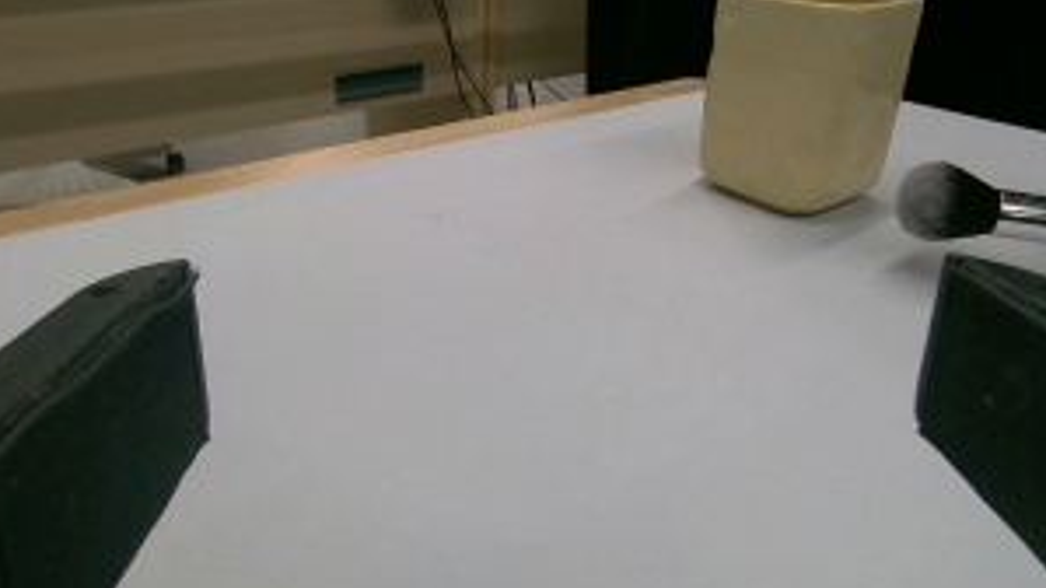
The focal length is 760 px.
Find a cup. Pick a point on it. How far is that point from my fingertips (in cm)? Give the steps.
Where the fingertips would meet: at (544, 291), depth ≈ 11.4 cm
Cup: at (809, 50), depth ≈ 36.4 cm
Ahead = object depth - fingertip depth = 36.4 - 11.4 = 25.0 cm
Right of the fingertips ≈ 14.9 cm
Down from the fingertips ≈ -9.9 cm
Total distance = sqrt(ahead^2 + right^2 + down^2) = sqrt(25.0^2 + 14.9^2 + (-9.9)^2) = 30.7 cm
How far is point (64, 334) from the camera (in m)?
0.074
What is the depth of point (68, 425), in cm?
6.6
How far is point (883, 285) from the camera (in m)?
0.336
